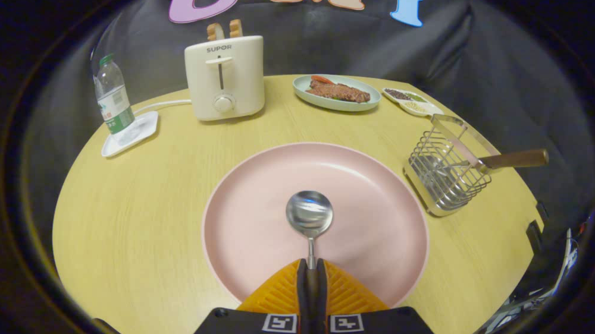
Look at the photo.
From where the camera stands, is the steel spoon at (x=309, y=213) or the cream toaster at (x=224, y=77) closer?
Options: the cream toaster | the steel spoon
the steel spoon
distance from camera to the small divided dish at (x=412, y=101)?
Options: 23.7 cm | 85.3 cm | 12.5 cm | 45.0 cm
45.0 cm
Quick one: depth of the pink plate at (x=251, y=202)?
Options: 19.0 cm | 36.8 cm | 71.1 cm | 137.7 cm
19.0 cm
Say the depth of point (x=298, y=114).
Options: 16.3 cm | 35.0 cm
35.0 cm
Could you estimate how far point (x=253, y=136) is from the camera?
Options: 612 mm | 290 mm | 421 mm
290 mm
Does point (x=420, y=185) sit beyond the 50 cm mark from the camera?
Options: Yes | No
No
